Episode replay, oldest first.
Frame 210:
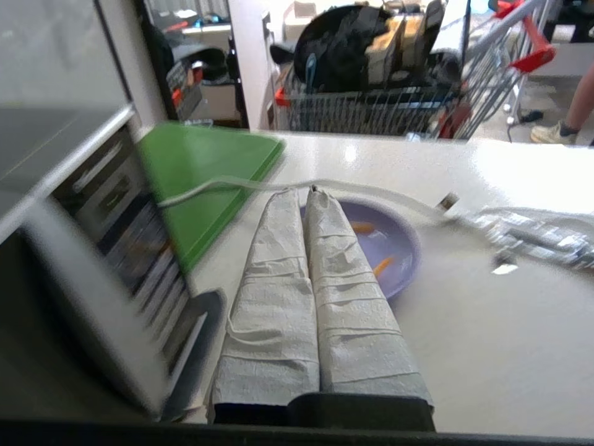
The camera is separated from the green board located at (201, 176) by 691 millimetres.
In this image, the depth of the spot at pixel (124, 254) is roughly 284 millimetres.
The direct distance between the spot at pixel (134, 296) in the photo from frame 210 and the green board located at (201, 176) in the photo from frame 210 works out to 416 millimetres.
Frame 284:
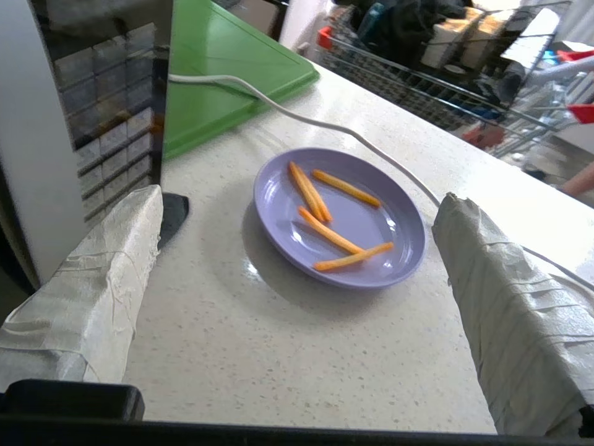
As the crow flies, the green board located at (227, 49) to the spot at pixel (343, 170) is 279 millimetres.
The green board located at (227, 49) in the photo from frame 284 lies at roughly 617 millimetres from the camera.
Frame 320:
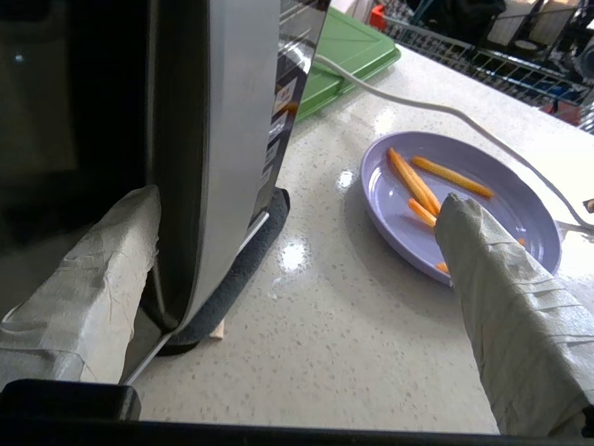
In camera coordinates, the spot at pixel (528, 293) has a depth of 91 millimetres.
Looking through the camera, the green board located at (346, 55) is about 542 millimetres away.
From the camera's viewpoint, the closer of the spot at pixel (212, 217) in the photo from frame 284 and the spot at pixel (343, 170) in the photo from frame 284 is the spot at pixel (212, 217) in the photo from frame 284.
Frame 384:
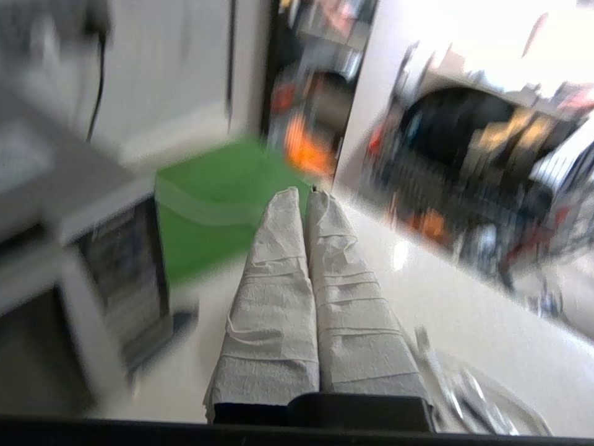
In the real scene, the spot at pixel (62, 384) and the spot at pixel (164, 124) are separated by 584 millimetres, point to point.
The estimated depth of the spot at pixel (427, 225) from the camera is 1349 millimetres.
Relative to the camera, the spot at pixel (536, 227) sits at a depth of 1136 millimetres.
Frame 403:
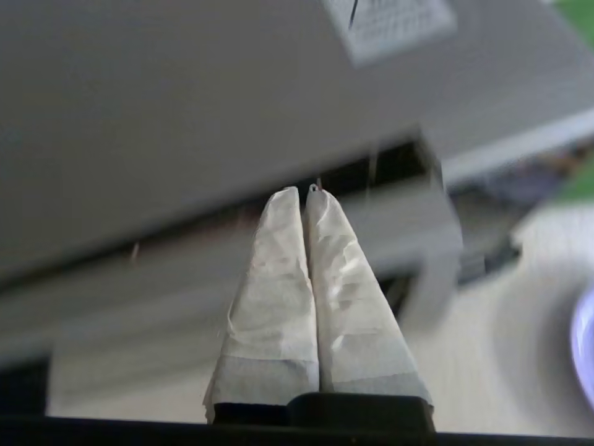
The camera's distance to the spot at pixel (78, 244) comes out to 206 millimetres.
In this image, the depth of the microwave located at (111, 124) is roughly 233 millimetres.
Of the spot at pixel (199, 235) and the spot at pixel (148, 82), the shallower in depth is the spot at pixel (199, 235).
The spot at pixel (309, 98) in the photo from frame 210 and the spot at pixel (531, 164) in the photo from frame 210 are 733 millimetres apart.
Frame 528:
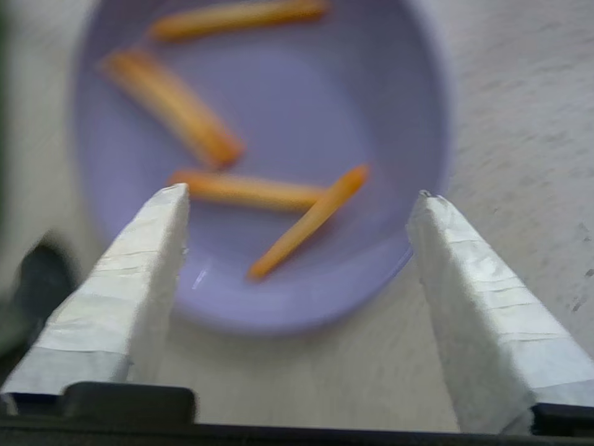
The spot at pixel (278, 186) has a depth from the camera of 214 millimetres.
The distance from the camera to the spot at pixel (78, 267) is 272 millimetres.
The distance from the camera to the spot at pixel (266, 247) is 223 millimetres.
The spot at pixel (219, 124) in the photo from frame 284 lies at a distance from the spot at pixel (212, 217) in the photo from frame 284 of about 144 millimetres.
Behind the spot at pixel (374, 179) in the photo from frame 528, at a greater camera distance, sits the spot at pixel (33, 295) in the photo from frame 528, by 54 millimetres.
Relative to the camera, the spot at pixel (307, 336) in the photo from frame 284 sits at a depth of 366 millimetres.
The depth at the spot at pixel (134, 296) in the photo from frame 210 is 302 millimetres.
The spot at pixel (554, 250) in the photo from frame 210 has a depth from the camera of 550 millimetres.
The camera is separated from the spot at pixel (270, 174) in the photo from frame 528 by 215 millimetres.
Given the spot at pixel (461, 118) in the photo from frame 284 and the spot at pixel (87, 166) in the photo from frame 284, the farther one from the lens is the spot at pixel (461, 118) in the photo from frame 284.
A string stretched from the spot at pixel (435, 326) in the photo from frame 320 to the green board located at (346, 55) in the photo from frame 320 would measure 376 millimetres.
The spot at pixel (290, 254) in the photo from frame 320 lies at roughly 338 millimetres from the camera.
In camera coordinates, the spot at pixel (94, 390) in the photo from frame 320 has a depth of 61 millimetres.
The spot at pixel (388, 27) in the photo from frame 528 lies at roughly 177 millimetres from the camera.
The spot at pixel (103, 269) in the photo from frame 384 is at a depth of 356 millimetres.
